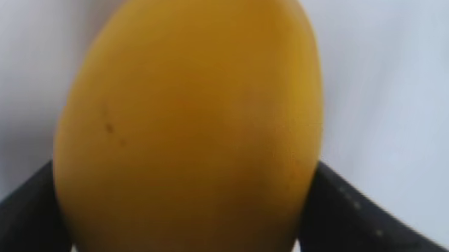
Q1. How much should the claw move across and up or down to aim at the mango at column 193, row 126?
Options: right by 0.00 meters, up by 0.04 meters | right by 0.00 meters, down by 0.04 meters
A1. right by 0.00 meters, up by 0.04 meters

Q2. How much distance separates the camera from the mango at column 193, row 126?
Options: 0.16 meters | 0.08 meters
A2. 0.08 meters

